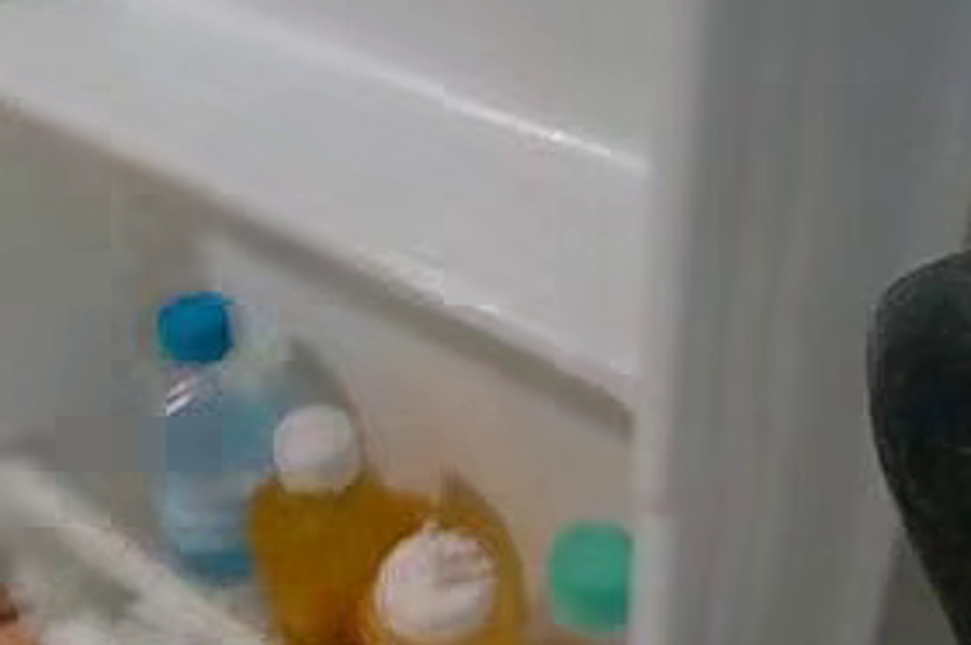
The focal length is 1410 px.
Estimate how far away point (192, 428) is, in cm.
53.8
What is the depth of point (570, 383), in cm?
30.8
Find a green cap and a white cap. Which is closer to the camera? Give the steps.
Green cap: at (591, 560), depth ~ 41.5 cm
White cap: at (438, 577), depth ~ 47.7 cm
Comparison: 41.5 < 47.7
Answer: green cap
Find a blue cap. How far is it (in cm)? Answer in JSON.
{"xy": [188, 320], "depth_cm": 52.0}
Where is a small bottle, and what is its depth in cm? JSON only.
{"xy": [327, 518], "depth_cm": 49.9}
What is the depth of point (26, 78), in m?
0.46
